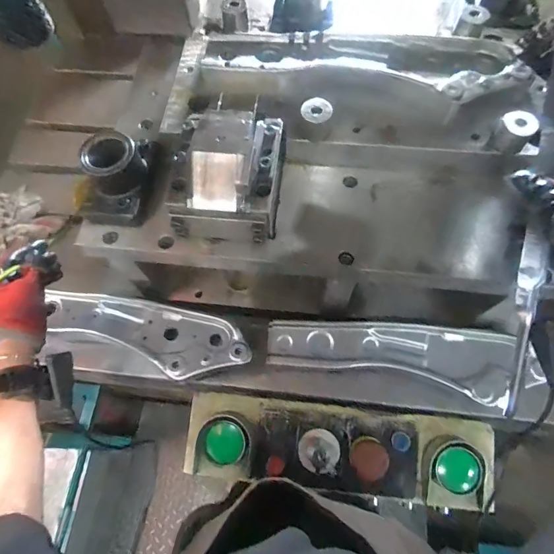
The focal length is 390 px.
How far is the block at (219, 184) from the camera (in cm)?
50.2
